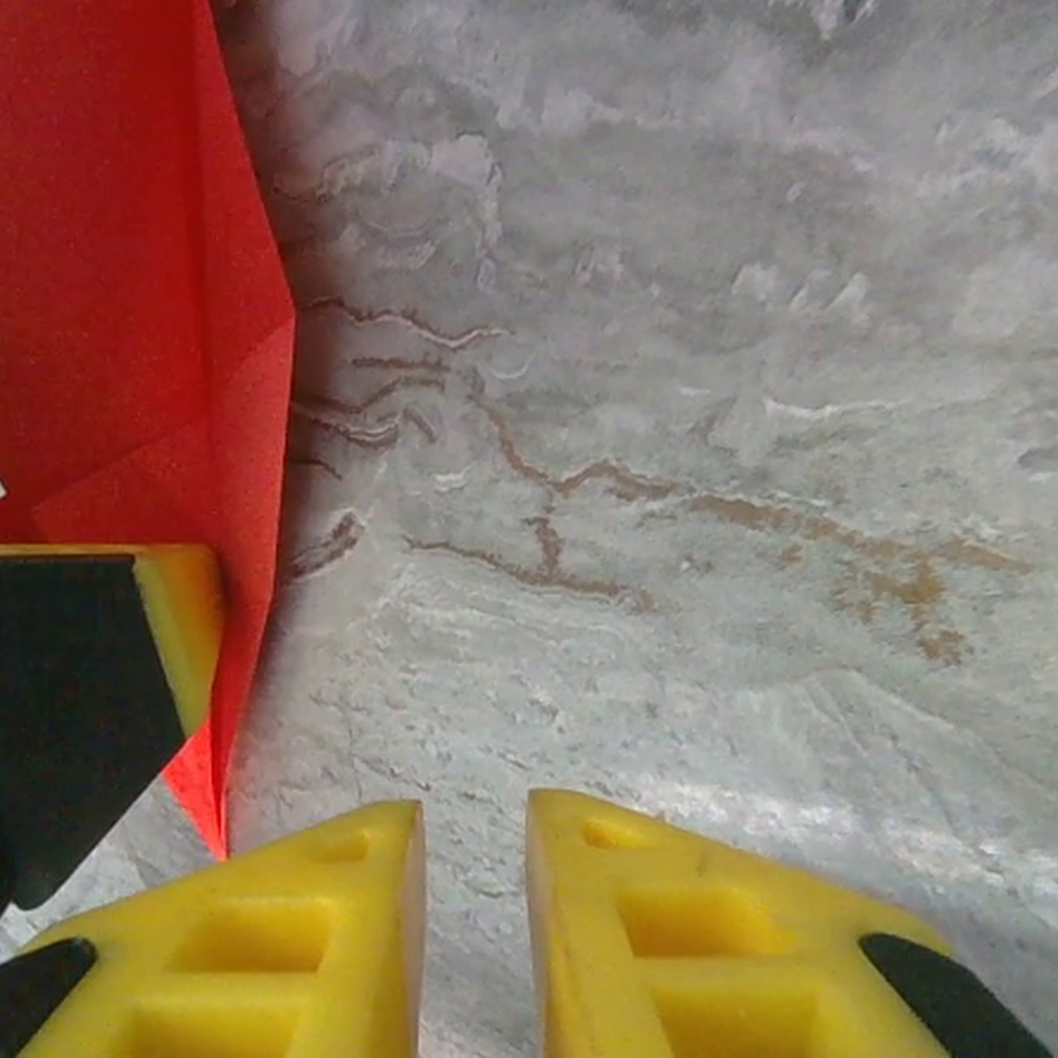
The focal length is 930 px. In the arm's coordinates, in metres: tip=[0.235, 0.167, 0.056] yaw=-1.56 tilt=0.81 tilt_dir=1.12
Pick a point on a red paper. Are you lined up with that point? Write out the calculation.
Red paper: pixel (5, 93)
Spot straight below the gripper: (698, 720)
Gap right in the picture ≈ -0.112 m
Gap up in the picture ≈ 0.098 m
Picture right, in the arm's axes = (cos(yaw), sin(yaw)) = (cos(-1.56), sin(-1.56)) = (0.011, -1.000)
Picture up, in the arm's axes = (-sin(yaw), cos(yaw)) = (1.000, 0.011)
Move = gap right * picture right + gap up * picture up = -0.112 * (0.011, -1.000) + 0.098 * (1.000, 0.011) = (0.097, 0.113) m
Goal = tip + move = (0.235, 0.167) + (0.097, 0.113) = (0.332, 0.280) m
Length of the move = sqrt(0.097^2 + 0.113^2) = 0.149 m
Lined up (within 0.02 m)? 0.149 >= 0.02, so no
